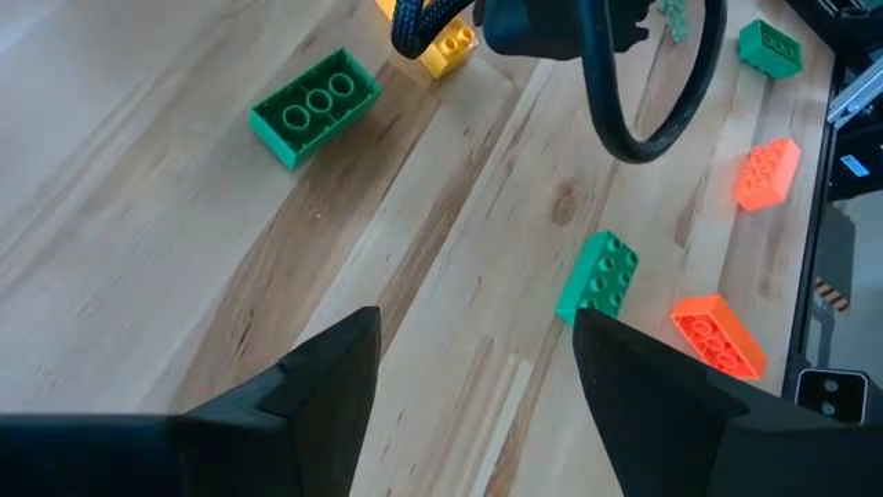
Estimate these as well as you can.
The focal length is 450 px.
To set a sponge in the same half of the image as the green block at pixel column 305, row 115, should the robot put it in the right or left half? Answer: left
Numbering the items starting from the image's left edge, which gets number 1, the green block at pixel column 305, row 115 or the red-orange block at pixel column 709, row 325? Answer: the green block
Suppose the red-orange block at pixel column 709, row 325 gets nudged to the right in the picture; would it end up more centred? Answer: no
